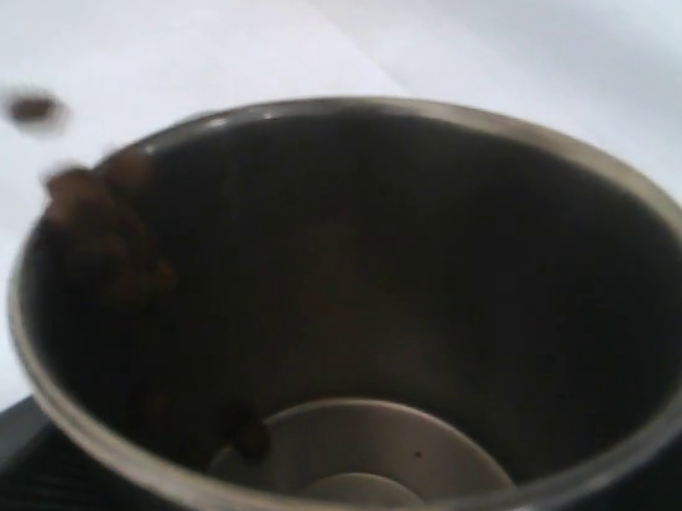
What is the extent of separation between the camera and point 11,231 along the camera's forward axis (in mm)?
324

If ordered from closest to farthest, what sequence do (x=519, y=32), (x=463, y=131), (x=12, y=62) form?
(x=463, y=131), (x=12, y=62), (x=519, y=32)

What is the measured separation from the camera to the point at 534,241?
112 mm

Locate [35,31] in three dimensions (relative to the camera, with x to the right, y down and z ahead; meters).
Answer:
(-0.161, -0.118, 0.320)

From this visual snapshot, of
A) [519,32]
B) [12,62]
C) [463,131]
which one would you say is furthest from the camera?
[519,32]

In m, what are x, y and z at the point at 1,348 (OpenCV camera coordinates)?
(-0.179, 0.049, 0.326)

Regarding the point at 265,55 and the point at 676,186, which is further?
the point at 676,186

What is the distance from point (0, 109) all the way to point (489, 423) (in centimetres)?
30.1

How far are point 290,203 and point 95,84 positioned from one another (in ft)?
0.839

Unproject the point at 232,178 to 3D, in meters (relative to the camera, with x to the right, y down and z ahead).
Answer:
(-0.020, -0.014, 0.112)

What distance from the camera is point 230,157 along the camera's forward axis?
0.364ft

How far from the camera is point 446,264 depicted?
0.410 ft

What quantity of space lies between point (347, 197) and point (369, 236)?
0.010 meters

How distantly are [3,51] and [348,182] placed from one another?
0.923 ft

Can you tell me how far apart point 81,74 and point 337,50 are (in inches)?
5.65

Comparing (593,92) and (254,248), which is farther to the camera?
(593,92)

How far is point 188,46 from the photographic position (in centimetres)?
33.8

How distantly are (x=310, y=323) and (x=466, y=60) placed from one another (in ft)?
0.945

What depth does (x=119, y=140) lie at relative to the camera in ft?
1.094

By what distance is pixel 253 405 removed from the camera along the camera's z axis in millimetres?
136

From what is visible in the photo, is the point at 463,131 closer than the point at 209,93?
Yes

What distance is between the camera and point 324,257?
127mm

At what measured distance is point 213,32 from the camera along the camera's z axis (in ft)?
1.119
